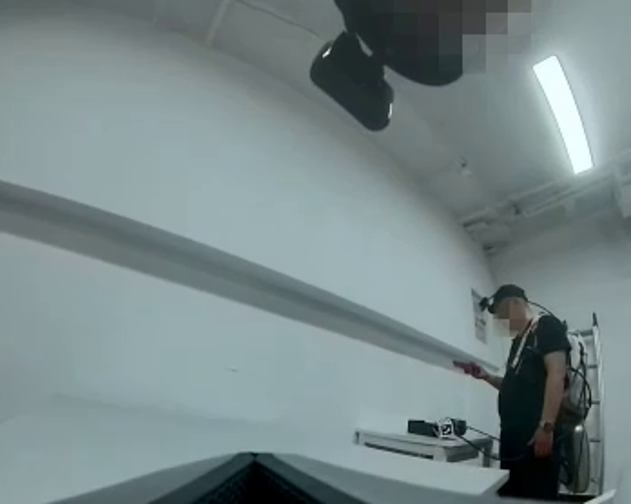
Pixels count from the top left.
Give me the depth of the spot at pixel column 481, row 394.
2.60 m
Give the depth of the spot at pixel column 475, row 211 relative to the camera.
2.94 m
How far away from the viewer does the spot at pixel column 399, row 144 sit?
2.38 m
camera to the spot at pixel column 316, row 156 distance pls
1.79 m
Checking: how far is the spot at pixel column 481, row 394 from the spot at pixel column 365, row 144?
2.73 m
Identify the one closer to the camera: the spot at pixel column 176, row 336 or the spot at pixel column 365, row 144.
The spot at pixel column 176, row 336
Checking: how far is the spot at pixel column 485, row 223 from my camera right now?
3.04 m
How far does the spot at pixel column 316, row 156 sit from the spot at pixel column 176, row 336?
1.37 m
